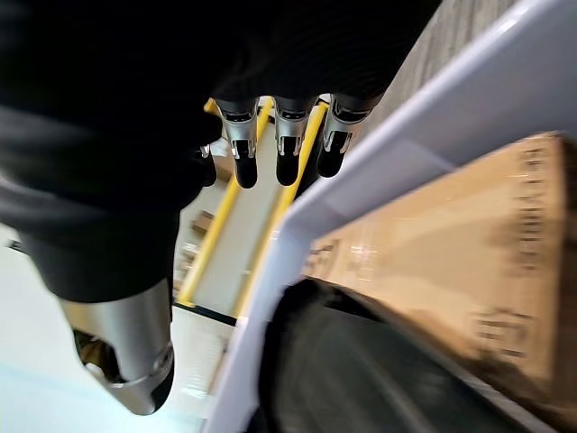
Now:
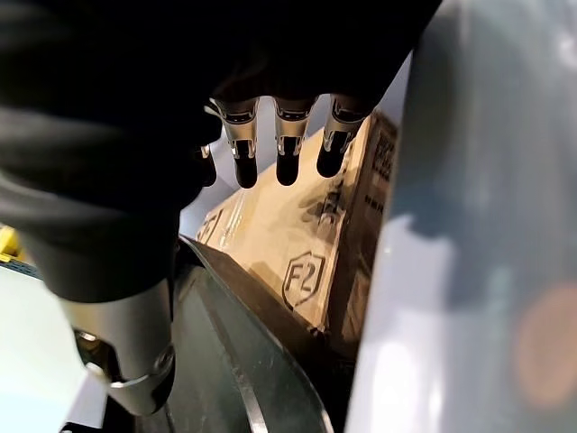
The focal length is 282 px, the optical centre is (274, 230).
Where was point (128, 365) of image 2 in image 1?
on the gripper
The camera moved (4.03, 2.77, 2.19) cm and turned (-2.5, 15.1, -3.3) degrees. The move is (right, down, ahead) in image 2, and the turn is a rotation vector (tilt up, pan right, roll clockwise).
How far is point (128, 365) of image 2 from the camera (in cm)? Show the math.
Same point in image 1: it moves with the camera, so can't triangulate
Depth by eye ≈ 8.2 cm
